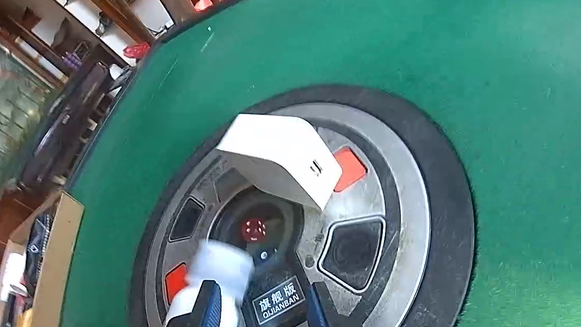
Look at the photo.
depth reading for the white box:
5.3 inches
the white box breadth:
2.4 inches
